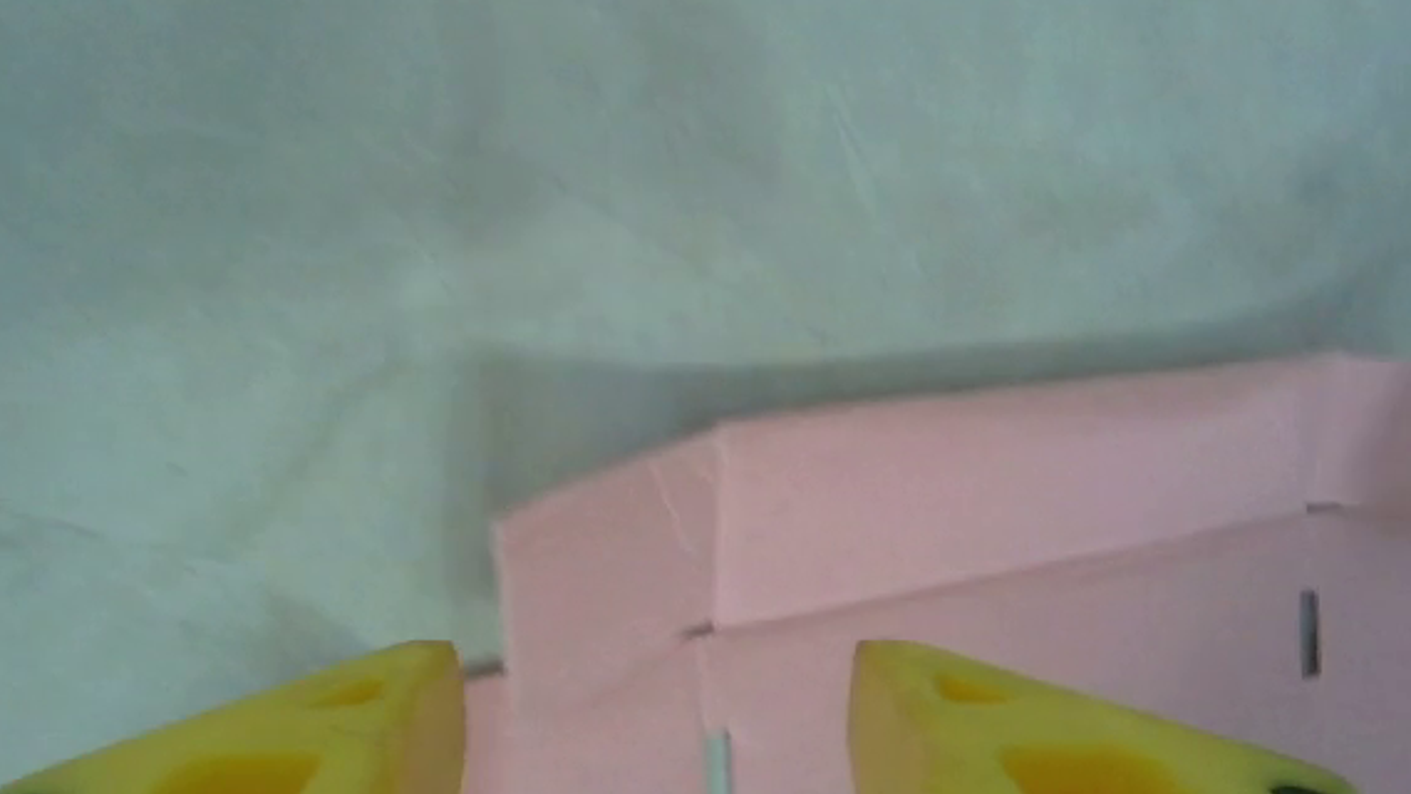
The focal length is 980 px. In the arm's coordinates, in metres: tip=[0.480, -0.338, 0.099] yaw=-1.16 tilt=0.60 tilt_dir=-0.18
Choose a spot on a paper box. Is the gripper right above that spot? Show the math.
Paper box: pixel (985, 499)
Where the gripper would land: (495, 555)
Gap right in the image ≈ 0.097 m
Gap up in the image ≈ 0.004 m
Image right, in the arm's axes = (cos(yaw), sin(yaw)) = (cos(-1.16), sin(-1.16)) = (0.399, -0.917)
Image up, in the arm's axes = (-sin(yaw), cos(yaw)) = (0.917, 0.399)
Move = gap right × image right + gap up × image up = 0.097 × (0.399, -0.917) + 0.004 × (0.917, 0.399) = (0.042, -0.087) m
Target = tip + move = (0.480, -0.338) + (0.042, -0.087) = (0.522, -0.425) m
Length of the move = √(0.042² + (-0.087)²) = 0.097 m
Lined up (within 0.02 m)? 0.097 ≥ 0.02, so no
